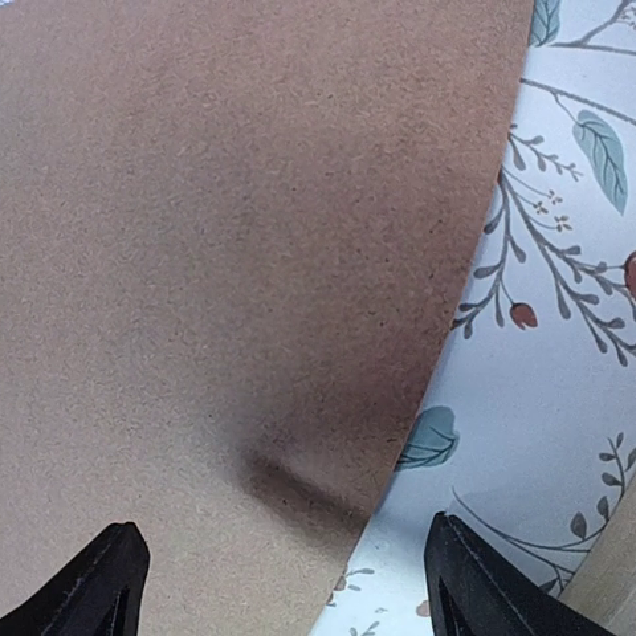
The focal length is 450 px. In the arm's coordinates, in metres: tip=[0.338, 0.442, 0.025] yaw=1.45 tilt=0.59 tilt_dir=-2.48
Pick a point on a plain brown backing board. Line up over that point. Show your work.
Plain brown backing board: pixel (192, 221)
Where the gripper would land: (308, 518)
Gap right in the image ~ -0.032 m
Gap up in the image ~ 0.078 m
Image right, in the arm's axes = (cos(yaw), sin(yaw)) = (cos(1.45), sin(1.45)) = (0.121, 0.993)
Image up, in the arm's axes = (-sin(yaw), cos(yaw)) = (-0.993, 0.121)
Move = gap right * image right + gap up * image up = -0.032 * (0.121, 0.993) + 0.078 * (-0.993, 0.121) = (-0.081, -0.022) m
Goal = tip + move = (0.338, 0.442) + (-0.081, -0.022) = (0.257, 0.420) m
Length of the move = sqrt((-0.081)**2 + (-0.022)**2) = 0.084 m
Lined up before the move (within 0.02 m)? 0.084 >= 0.02, so no
